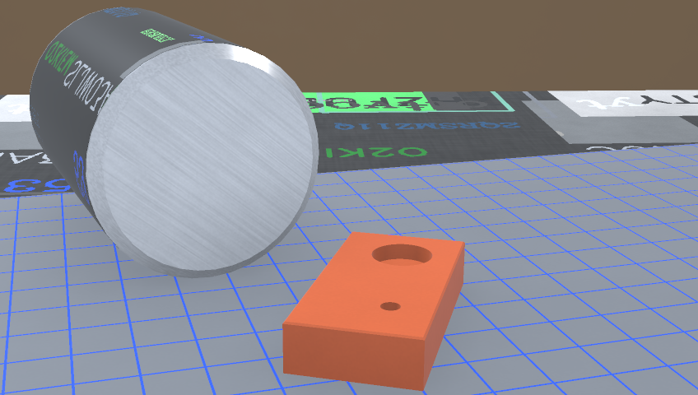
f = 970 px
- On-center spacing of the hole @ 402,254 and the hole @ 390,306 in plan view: 3.8 centimetres
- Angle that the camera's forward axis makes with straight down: 72 deg
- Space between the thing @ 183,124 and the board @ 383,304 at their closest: 1.8 centimetres
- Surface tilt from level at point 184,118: 90 deg
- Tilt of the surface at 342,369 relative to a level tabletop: 90 deg
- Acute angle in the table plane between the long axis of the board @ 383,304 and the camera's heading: 14 deg
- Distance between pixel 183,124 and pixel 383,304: 8.2 centimetres
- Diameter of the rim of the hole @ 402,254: 1.8 centimetres
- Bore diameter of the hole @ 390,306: 0.5 centimetres
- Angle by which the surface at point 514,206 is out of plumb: 90 deg
